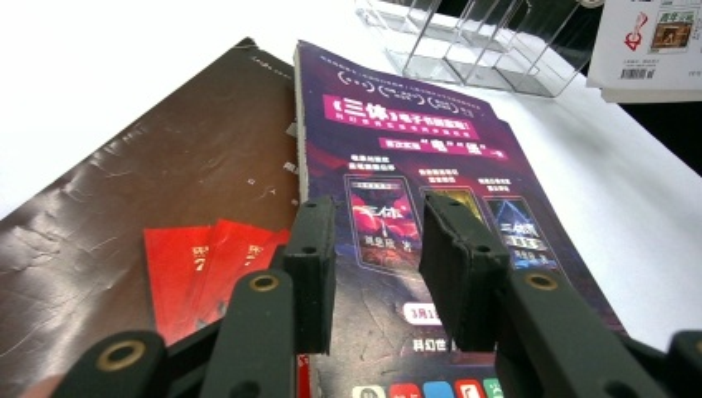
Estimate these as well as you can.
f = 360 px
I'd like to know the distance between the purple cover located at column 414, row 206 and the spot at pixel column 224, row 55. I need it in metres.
0.169 m
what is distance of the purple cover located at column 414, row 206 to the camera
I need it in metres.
0.201 m
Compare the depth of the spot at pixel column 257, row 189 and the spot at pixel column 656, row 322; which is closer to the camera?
The spot at pixel column 257, row 189
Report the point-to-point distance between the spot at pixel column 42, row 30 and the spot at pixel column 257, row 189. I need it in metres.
0.156 m
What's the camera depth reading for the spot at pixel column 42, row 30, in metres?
0.202 m
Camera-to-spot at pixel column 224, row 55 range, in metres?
0.250 m
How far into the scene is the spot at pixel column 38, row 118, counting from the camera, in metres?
0.168 m
